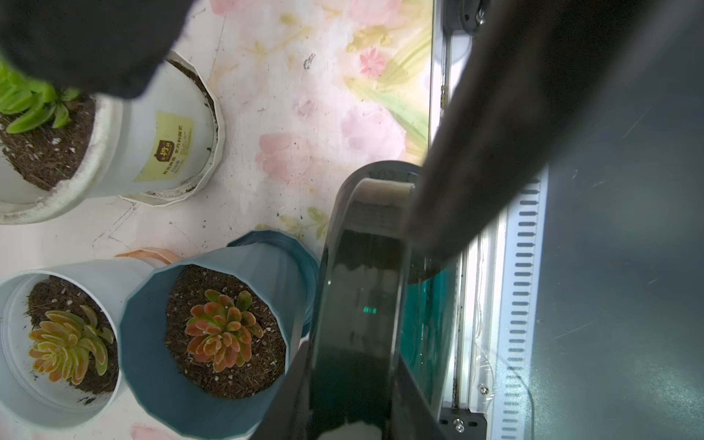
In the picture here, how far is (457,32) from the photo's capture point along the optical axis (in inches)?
10.21

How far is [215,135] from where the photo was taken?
288 mm

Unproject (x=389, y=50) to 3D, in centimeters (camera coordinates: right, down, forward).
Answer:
(4.6, -16.8, 27.0)

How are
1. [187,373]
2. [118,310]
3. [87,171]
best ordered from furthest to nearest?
[187,373]
[118,310]
[87,171]

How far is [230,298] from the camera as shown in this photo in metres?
0.208

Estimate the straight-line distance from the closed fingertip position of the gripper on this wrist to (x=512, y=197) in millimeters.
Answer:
79

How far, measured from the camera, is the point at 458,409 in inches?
12.28

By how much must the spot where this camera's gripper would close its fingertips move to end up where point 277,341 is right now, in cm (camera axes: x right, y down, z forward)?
(-6.1, 5.4, 12.0)

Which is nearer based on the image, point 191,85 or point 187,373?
point 187,373

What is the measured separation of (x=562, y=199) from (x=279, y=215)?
0.322 m

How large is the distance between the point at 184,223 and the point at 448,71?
1.152 feet

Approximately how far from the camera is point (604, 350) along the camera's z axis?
0.954ft

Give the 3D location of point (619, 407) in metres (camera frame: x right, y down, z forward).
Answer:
(0.329, 0.220, 0.299)

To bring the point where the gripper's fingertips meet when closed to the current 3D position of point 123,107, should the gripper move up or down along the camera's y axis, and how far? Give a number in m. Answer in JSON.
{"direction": "up", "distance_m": 0.116}

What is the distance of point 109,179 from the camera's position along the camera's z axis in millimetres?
178

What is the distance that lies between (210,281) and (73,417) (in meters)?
0.159

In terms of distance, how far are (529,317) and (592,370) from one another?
0.327 feet

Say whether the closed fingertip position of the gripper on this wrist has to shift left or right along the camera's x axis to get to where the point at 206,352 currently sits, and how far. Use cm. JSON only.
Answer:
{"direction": "left", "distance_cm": 11.2}

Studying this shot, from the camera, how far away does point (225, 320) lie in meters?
0.202

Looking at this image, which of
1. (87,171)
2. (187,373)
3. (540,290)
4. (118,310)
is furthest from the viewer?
(540,290)

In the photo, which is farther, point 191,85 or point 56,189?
point 191,85

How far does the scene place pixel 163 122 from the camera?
0.207 meters

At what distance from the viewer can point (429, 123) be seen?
0.277m

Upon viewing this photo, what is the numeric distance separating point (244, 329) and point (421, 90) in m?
0.283

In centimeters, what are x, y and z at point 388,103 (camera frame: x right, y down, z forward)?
(4.6, -11.6, 27.7)

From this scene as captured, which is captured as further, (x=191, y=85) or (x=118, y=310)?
(x=191, y=85)
